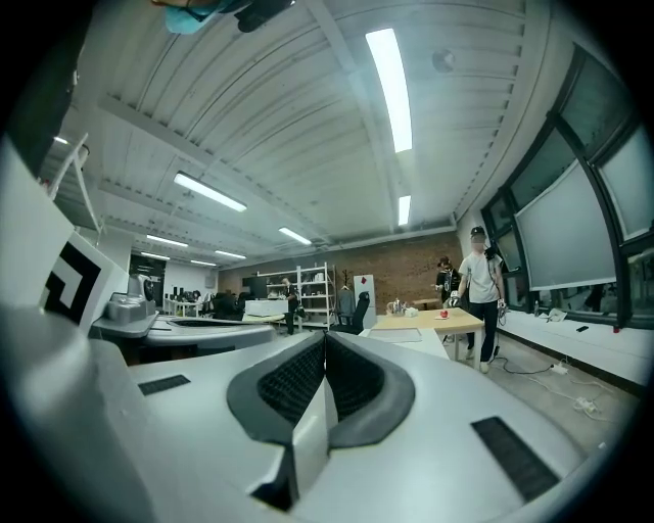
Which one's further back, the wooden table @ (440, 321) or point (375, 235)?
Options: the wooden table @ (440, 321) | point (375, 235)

point (375, 235)

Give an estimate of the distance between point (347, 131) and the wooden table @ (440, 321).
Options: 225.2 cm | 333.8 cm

225.2 cm

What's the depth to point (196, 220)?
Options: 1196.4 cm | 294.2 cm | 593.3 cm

294.2 cm

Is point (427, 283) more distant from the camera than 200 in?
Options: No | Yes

No

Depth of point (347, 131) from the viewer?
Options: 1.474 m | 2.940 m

1.474 m

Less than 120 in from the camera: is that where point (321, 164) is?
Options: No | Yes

Yes

